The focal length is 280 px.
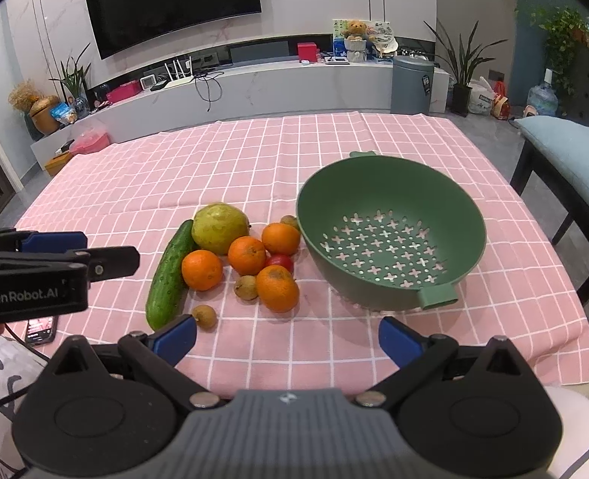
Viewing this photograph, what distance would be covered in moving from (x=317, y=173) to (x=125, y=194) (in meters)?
0.400

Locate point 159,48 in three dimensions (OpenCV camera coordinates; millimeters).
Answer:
(-969, -1408, 1536)

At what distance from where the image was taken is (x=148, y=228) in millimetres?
402

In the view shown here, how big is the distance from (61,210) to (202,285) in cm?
50.1

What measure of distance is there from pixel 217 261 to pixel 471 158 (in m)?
0.517

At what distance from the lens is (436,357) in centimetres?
7.2

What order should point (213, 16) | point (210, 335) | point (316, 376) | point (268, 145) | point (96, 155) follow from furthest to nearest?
point (213, 16), point (96, 155), point (268, 145), point (210, 335), point (316, 376)

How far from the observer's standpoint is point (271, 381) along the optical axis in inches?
9.32

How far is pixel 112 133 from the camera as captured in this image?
173.9cm

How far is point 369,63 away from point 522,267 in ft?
5.575

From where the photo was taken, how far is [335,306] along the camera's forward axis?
28.6 cm

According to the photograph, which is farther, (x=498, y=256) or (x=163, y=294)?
(x=498, y=256)

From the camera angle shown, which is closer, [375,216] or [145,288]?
[145,288]

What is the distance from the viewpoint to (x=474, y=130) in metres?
1.518

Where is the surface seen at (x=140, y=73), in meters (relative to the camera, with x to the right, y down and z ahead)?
(-1.179, -1.301, 1.672)

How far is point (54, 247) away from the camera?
0.150 meters

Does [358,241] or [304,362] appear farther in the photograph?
[358,241]

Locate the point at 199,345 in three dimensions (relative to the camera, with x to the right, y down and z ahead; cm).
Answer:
(-9.8, 11.0, 26.6)

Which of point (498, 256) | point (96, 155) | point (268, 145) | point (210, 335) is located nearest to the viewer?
point (210, 335)

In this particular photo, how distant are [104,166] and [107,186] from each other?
0.138 meters

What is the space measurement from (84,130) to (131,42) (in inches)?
31.28

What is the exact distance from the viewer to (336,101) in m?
1.665

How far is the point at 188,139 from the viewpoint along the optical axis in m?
0.619
